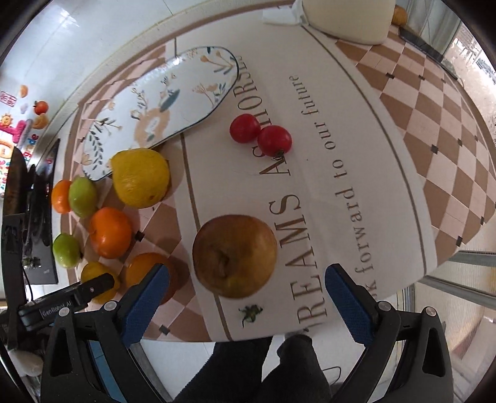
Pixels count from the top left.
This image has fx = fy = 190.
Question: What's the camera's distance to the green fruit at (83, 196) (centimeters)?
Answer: 19.5

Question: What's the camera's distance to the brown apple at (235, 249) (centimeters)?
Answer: 12.4

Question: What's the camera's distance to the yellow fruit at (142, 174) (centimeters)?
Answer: 15.3

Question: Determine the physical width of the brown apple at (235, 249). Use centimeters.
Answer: 6.0

